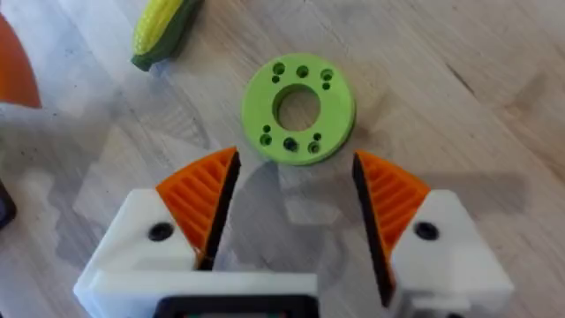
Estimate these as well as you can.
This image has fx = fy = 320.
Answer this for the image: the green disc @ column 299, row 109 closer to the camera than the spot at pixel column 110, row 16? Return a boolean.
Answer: True
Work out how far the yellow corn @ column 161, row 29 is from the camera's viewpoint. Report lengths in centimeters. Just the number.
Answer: 26.5
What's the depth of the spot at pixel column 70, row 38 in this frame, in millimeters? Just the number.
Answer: 314
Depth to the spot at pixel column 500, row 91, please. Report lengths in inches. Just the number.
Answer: 9.6
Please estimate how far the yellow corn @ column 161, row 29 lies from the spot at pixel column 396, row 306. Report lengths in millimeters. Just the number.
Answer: 259
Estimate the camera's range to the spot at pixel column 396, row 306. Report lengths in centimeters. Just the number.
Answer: 13.2
